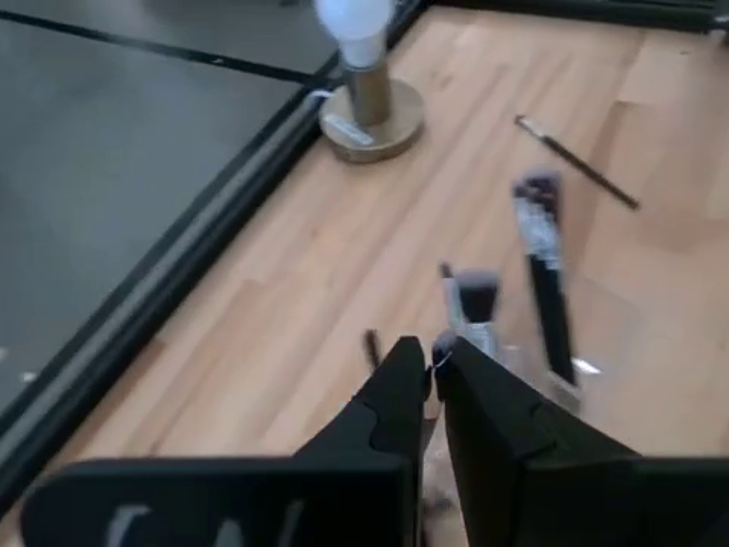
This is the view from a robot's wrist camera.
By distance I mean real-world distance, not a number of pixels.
Q: Straight-line distance, the point at (401, 70) to the point at (61, 234)?
A: 1.850 m.
Q: Depth estimate for the point at (61, 234), please.
A: 1.935 m.
Q: How far away does the point at (556, 300) sit from the point where this was shot?
A: 0.260 m.
Q: What distance is the point at (536, 368) from the camera at?
A: 0.313 m.
